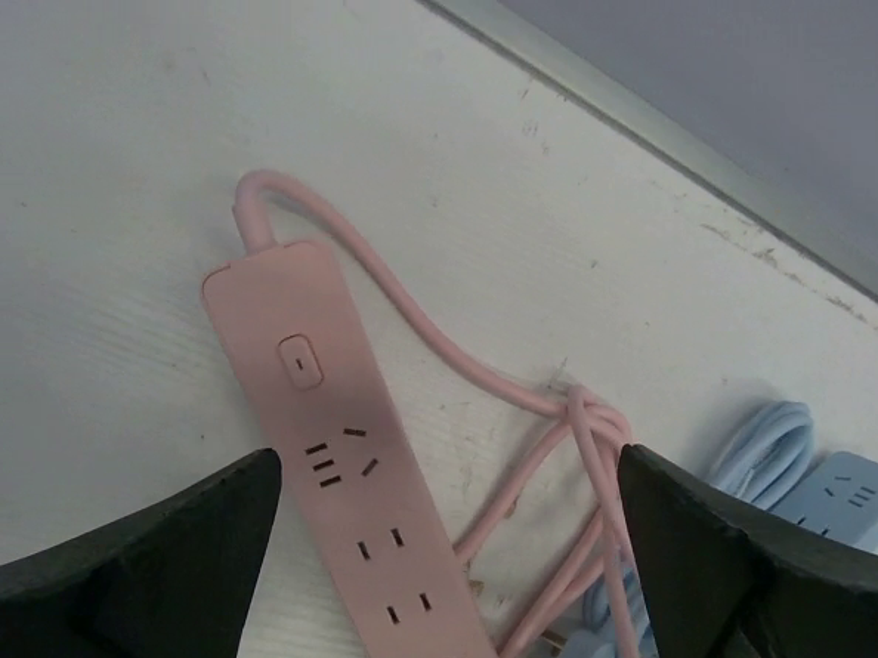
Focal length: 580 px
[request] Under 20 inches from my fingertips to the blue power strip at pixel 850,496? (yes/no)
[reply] Yes
